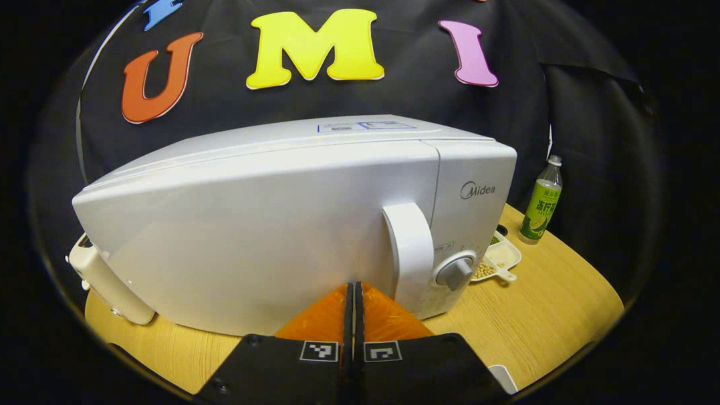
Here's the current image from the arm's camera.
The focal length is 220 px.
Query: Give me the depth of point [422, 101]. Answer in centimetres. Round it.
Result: 49 centimetres
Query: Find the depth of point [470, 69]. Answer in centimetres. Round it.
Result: 45 centimetres
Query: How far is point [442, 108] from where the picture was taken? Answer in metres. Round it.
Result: 0.50 metres
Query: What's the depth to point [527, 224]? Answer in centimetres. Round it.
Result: 32 centimetres
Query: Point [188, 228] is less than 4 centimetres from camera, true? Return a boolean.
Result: false
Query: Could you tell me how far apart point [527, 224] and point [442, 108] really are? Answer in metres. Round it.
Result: 0.40 metres
